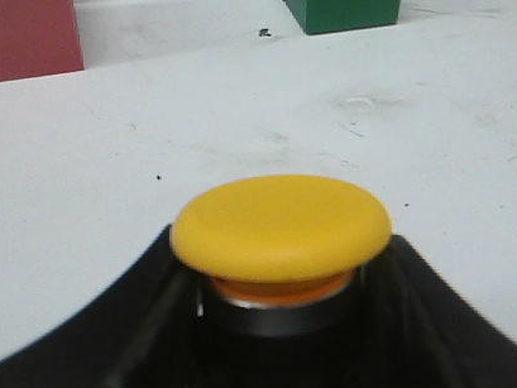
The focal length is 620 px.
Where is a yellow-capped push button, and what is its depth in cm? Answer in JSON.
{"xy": [296, 230], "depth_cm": 10.4}
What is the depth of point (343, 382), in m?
0.106
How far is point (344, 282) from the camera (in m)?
0.104
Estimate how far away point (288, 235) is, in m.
0.102
